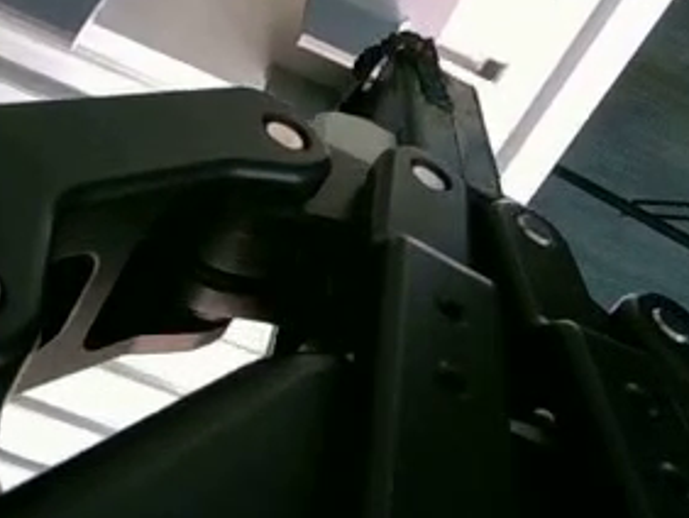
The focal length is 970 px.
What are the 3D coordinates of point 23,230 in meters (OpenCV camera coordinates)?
(-0.028, -0.002, 0.084)

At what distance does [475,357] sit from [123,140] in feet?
0.140

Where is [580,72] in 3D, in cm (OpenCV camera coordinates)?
(8.3, -6.6, 33.7)

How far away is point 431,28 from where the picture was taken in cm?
32.4

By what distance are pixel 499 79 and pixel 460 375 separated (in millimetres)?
269

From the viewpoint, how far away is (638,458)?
8.7cm

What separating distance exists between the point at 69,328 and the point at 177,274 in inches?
0.69

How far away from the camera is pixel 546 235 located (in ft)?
0.427

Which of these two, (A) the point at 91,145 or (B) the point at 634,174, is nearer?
(A) the point at 91,145

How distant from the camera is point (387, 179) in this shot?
12.2cm

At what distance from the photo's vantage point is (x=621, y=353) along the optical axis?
0.101 m

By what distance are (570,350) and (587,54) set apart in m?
0.253

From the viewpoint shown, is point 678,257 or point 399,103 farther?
point 678,257

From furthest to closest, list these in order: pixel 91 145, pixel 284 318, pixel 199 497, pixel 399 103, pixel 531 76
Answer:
pixel 531 76, pixel 399 103, pixel 284 318, pixel 91 145, pixel 199 497

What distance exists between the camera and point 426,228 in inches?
4.63

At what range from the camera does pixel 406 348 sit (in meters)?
0.088

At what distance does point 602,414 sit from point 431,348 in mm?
17

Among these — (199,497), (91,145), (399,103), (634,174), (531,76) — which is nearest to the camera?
(199,497)

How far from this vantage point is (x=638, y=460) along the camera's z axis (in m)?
0.087

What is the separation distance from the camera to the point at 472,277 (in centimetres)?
10.4

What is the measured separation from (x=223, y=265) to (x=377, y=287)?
2.7cm

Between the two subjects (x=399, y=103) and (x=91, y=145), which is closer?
(x=91, y=145)

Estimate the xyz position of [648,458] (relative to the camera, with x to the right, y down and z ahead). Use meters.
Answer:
(0.027, 0.018, 0.088)
